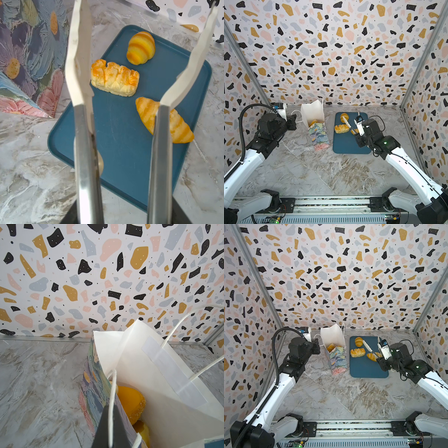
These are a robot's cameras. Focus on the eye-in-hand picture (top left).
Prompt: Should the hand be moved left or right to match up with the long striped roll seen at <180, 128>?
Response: Right, no doubt.

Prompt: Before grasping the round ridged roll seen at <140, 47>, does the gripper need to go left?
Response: Nope

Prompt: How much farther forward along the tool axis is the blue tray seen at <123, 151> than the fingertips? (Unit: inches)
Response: Roughly 7.5 in.

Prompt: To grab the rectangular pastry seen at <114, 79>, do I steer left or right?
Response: Left for the rectangular pastry seen at <114, 79>.

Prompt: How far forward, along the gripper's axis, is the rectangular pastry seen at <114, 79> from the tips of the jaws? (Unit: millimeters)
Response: 262 mm ahead.

